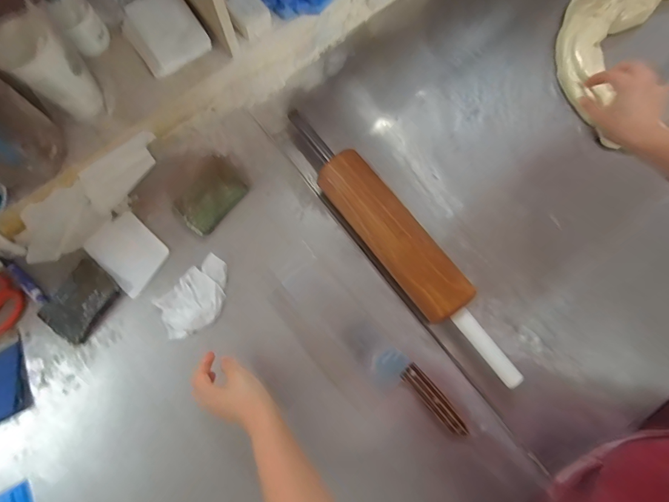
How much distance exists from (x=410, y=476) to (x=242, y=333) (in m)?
0.316

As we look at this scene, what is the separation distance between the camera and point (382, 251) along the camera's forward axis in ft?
1.811

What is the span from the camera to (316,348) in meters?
0.567

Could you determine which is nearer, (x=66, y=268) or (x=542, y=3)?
(x=66, y=268)

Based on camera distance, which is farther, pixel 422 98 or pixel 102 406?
pixel 422 98

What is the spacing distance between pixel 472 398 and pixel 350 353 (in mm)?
191

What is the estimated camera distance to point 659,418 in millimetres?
592

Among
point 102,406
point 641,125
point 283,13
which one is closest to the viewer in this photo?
point 641,125

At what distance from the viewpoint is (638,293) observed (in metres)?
0.593

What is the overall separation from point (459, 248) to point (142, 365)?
1.746 ft

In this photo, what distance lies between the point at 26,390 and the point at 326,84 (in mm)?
715

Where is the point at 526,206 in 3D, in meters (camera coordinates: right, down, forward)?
(0.316, -0.074, 0.634)

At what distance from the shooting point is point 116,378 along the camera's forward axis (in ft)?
1.836

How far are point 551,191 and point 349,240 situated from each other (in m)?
0.343

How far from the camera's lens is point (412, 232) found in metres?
0.545

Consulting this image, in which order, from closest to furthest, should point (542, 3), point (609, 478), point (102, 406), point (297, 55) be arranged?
point (609, 478) < point (102, 406) < point (297, 55) < point (542, 3)

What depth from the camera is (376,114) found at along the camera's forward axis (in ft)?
2.312

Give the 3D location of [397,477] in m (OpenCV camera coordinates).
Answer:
(0.088, 0.319, 0.533)

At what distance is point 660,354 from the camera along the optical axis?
1.888 ft

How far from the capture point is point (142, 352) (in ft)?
1.854

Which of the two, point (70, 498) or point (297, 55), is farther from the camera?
point (297, 55)

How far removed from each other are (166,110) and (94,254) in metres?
0.271

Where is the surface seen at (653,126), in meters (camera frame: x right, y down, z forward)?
(0.392, -0.153, 0.479)
